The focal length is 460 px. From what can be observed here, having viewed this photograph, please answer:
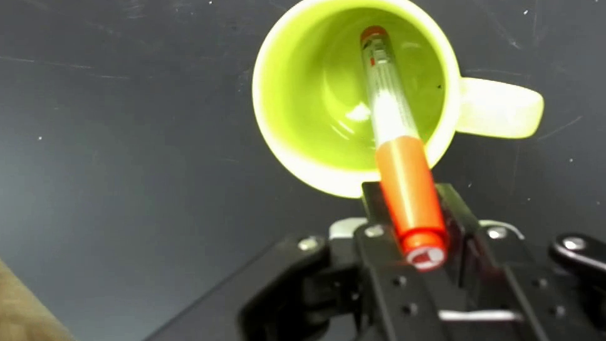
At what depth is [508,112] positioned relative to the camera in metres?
0.181

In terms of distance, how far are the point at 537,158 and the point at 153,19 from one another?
257mm

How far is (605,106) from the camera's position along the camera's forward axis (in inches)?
9.43

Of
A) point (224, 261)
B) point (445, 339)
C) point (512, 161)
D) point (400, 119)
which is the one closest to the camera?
point (445, 339)

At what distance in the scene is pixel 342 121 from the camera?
9.91 inches

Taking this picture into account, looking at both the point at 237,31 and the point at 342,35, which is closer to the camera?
the point at 342,35

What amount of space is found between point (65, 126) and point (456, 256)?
32.0cm

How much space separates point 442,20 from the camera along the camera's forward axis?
254 millimetres

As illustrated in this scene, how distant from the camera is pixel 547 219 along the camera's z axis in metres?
0.266

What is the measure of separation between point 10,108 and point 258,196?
0.211 m

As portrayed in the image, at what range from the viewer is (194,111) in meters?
0.319

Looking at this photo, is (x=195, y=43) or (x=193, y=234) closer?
(x=195, y=43)

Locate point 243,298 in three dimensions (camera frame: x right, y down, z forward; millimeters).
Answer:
(-13, 27, 99)

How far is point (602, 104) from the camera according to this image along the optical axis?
9.44 inches

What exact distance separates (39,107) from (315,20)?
0.269 meters

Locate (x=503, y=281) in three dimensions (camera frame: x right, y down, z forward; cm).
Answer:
(4.5, 2.5, 10.0)

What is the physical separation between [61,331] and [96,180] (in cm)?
145.0

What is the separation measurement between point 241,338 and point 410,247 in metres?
0.067

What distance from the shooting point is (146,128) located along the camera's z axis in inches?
13.20

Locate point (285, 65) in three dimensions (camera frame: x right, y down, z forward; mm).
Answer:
(-7, -45, 198)

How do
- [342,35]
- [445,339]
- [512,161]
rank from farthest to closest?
[512,161] > [342,35] > [445,339]

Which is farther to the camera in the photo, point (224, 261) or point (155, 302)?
point (155, 302)

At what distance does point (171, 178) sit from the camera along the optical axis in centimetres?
34.1
